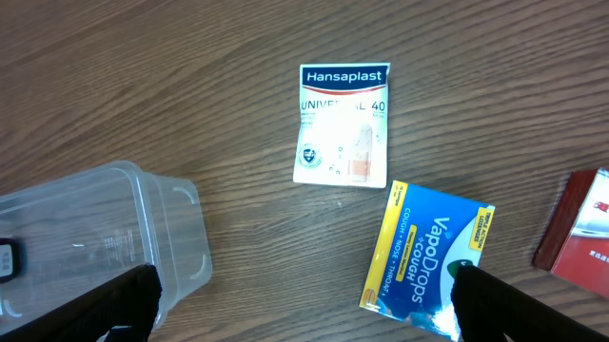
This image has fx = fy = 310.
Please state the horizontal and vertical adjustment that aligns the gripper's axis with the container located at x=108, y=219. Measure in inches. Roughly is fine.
9 inches to the left, then 5 inches down.
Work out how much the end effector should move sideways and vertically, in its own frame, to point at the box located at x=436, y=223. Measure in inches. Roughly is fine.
4 inches to the right, then 3 inches down.
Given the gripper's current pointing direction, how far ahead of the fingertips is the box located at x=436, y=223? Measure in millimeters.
136 millimeters.
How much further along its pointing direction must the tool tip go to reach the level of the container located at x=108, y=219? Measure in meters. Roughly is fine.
0.22 meters.
